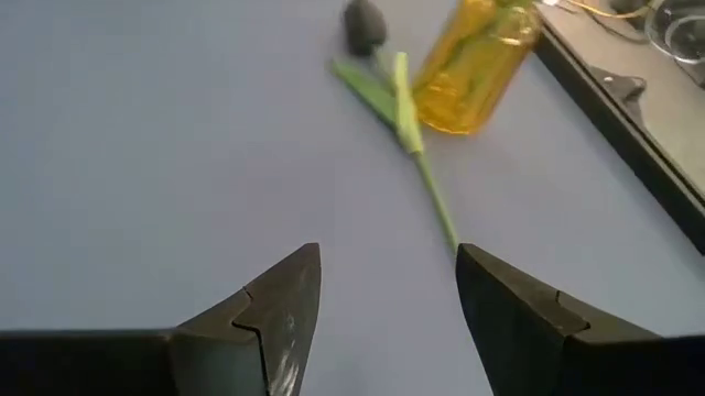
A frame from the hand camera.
Checking point 199,307 against the near-black tulip @ 361,22, the one with less depth is point 199,307.
Depth comparison of point 681,216 and point 486,58: the farther is point 681,216.
The distance from the camera to point 84,184 is 0.21 m.
The camera's distance to point 260,188 comes out to 0.23 m.
The distance from the camera to point 364,289 is 0.21 m.
From the look of it, point 329,196 is 0.24 m from the camera.
